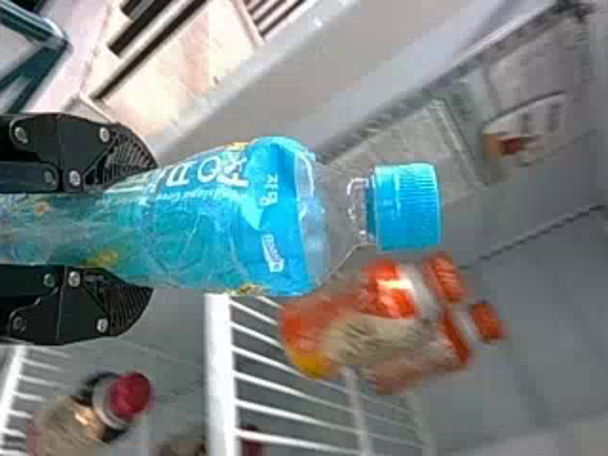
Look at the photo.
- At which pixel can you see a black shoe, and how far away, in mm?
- I can't tell, because I don't see any black shoe.
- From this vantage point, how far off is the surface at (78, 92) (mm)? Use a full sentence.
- The depth of the surface at (78, 92) is 1068 millimetres.
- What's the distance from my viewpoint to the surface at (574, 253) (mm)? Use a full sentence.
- In this image, the depth of the surface at (574, 253) is roughly 485 millimetres.
